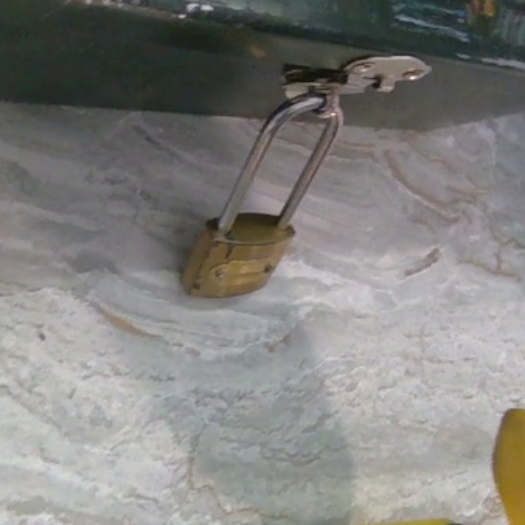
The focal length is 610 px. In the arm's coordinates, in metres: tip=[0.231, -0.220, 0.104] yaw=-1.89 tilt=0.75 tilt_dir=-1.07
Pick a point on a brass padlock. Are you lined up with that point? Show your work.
Brass padlock: pixel (238, 257)
Where the gripper would land if lowered straight down: (24, 366)
Gap right in the image ≈ 0.056 m
Gap up in the image ≈ 0.030 m
Image right, in the arm's axes = (cos(yaw), sin(yaw)) = (cos(-1.89), sin(-1.89)) = (-0.314, -0.949)
Image up, in the arm's axes = (-sin(yaw), cos(yaw)) = (0.949, -0.314)
Move = gap right × image right + gap up × image up = 0.056 × (-0.314, -0.949) + 0.030 × (0.949, -0.314) = (0.011, -0.063) m
New position = tip + move = (0.231, -0.220) + (0.011, -0.063) = (0.242, -0.283) m
Distance to move = √(0.011² + (-0.063)²) = 0.064 m
Lined up (within 0.02 m)? 0.064 ≥ 0.02, so no
